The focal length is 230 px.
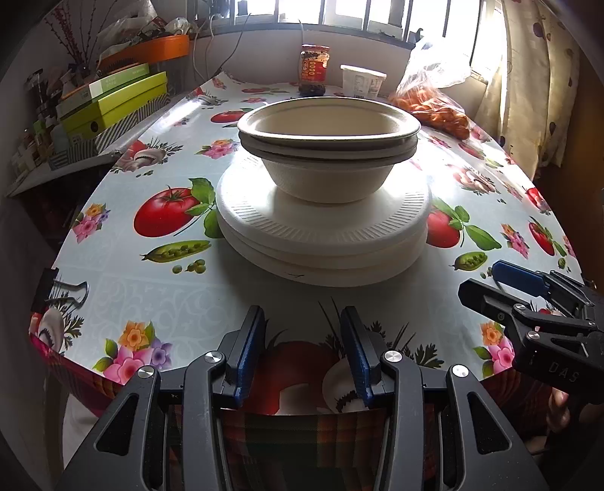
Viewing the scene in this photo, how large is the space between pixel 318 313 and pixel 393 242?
0.06 m

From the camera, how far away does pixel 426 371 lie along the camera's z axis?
2.82 inches

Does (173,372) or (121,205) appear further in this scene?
(121,205)

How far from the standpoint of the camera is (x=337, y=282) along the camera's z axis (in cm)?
13.1

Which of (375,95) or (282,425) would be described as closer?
(282,425)

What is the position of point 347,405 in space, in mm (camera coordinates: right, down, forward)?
(23, 74, 95)

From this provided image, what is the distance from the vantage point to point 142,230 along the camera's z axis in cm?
16.8

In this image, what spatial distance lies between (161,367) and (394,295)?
151 millimetres

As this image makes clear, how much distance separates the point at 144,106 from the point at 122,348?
1.830 feet

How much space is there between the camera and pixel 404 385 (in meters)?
0.06

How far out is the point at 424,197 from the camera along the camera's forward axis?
0.15 metres

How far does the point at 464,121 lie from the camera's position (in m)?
0.38

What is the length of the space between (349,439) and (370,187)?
0.15 metres

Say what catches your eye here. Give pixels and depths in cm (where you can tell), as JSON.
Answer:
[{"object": "white tub", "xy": [362, 81], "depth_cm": 42.9}, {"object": "binder clip", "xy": [64, 293]}, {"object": "red-labelled jar", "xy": [313, 74], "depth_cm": 41.6}]

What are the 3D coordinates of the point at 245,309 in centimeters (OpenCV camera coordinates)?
(-3.3, 3.3, 13.2)

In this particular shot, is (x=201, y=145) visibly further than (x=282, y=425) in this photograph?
Yes

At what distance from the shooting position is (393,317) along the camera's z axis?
132mm

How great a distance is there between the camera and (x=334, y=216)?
0.16 metres
